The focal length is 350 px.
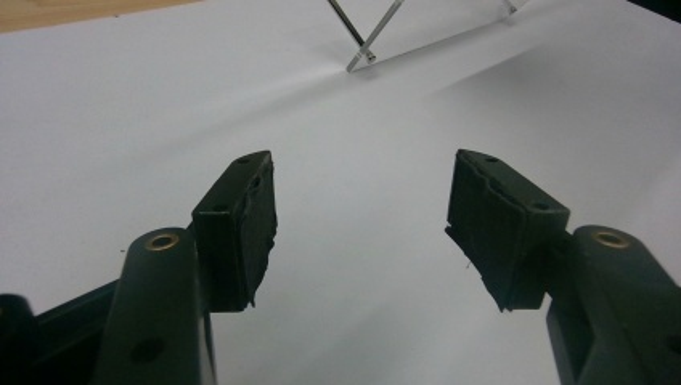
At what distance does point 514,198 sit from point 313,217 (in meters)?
0.132

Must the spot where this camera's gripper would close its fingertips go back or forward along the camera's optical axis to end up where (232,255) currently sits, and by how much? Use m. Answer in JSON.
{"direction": "back", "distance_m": 0.030}

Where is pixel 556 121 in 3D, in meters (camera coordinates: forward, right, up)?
(0.292, 0.182, 0.061)

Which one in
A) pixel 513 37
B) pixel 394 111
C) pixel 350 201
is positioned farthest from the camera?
pixel 513 37

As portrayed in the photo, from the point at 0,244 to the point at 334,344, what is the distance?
0.538 ft

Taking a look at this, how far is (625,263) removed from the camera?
64 mm

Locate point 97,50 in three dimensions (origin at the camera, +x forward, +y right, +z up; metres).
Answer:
(0.264, -0.186, 0.109)

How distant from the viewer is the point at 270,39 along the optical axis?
0.305 meters

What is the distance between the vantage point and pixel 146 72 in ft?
0.837

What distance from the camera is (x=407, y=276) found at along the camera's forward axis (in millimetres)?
184

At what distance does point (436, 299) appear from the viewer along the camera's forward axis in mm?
178

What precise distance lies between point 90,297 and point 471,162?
93 millimetres

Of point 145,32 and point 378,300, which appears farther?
point 145,32

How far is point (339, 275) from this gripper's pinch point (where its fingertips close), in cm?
8.5

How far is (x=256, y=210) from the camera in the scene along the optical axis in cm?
8.8

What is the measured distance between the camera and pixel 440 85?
0.298 metres

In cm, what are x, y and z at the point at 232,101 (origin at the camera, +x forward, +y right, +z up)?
(24.8, -7.7, 6.5)

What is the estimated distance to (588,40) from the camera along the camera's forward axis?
0.400 meters

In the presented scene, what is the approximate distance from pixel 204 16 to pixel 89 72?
115mm

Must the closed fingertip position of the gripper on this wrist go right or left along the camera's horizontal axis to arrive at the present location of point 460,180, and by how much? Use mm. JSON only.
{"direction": "right", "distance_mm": 28}

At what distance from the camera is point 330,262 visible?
182mm

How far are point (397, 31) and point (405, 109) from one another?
0.402ft

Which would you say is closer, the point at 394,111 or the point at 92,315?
the point at 92,315

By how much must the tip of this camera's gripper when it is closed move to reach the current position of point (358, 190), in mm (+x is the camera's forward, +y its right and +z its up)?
(107, 6, -3)

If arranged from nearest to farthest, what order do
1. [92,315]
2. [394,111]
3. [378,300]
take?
[92,315], [378,300], [394,111]

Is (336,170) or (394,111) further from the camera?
(394,111)

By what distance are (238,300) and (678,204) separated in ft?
1.037
